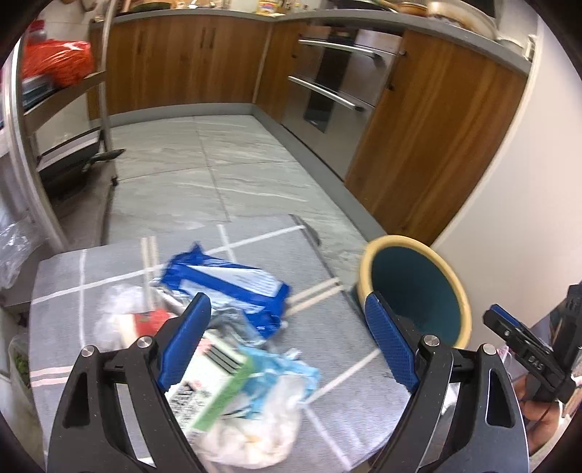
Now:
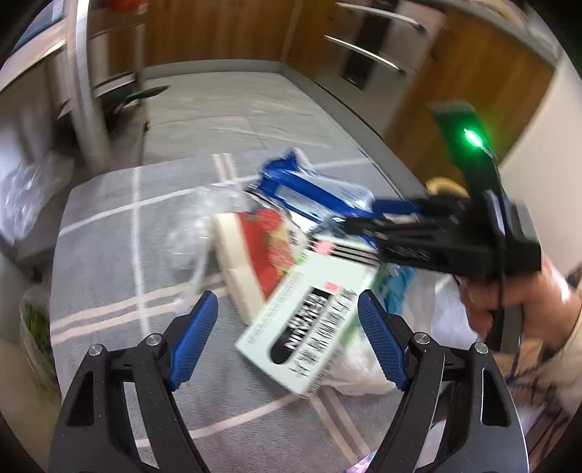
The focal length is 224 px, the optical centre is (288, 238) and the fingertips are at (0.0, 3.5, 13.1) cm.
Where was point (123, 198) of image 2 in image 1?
[73, 280]
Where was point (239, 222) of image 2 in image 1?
[134, 322]
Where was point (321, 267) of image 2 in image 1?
[195, 365]
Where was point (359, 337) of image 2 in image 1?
[220, 420]
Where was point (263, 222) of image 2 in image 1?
[154, 322]
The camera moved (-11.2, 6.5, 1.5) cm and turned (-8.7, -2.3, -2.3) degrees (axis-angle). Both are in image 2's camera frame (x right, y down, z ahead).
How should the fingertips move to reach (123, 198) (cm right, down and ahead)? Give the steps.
Same point in image 1: (73, 280)
Lens distortion: too large to triangulate
Depth by eye ≈ 21.5 cm
Right of the camera ≈ -20.1 cm
Down from the camera ≈ -4.8 cm
From the fingertips = (right, down, depth) - fingertips = (-20.1, -4.8, 21.5) - (0.0, 3.5, 13.1) = (-20.1, -8.3, 8.4) cm
Would the fingertips close on that exact spot? no
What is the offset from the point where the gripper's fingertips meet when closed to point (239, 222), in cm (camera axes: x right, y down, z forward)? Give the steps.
Same point in image 1: (134, 322)
Lens distortion: too large to triangulate
Depth by eye ≈ 17.8 cm
Right of the camera = (x - centre x) × depth / focal length = (239 - 288) × 17.8 / 224 = -3.9 cm
Down from the camera = (y - centre y) × depth / focal length = (222 - 238) × 17.8 / 224 = -1.3 cm
From the fingertips = (right, down, depth) - fingertips = (-3.9, -1.3, 17.8) - (0.0, 3.5, 13.1) = (-3.9, -4.8, 4.7) cm
Would the fingertips close on that exact spot? no
